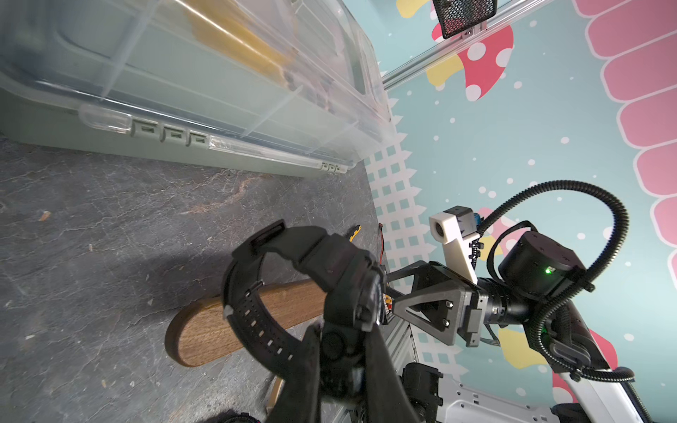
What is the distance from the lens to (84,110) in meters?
0.153

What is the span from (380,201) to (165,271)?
684 mm

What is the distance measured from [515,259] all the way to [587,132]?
523 millimetres

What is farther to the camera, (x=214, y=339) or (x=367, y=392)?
(x=214, y=339)

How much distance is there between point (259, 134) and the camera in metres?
0.259

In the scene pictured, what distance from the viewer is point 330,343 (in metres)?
0.079

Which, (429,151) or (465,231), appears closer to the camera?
(465,231)

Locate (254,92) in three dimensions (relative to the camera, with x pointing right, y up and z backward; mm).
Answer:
(-74, 90, -201)

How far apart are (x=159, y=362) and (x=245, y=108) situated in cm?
25.4

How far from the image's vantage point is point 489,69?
0.681 m

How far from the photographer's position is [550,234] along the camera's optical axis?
611 millimetres

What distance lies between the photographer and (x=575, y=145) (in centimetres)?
58.6

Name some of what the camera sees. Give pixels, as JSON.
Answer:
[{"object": "black watch", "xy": [252, 322]}]

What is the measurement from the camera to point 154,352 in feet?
0.789

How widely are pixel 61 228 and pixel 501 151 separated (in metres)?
0.851

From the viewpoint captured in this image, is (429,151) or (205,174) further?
(429,151)

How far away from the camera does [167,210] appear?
28.1 centimetres

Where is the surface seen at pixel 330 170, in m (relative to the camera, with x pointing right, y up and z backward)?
(-0.019, 0.057, -0.404)
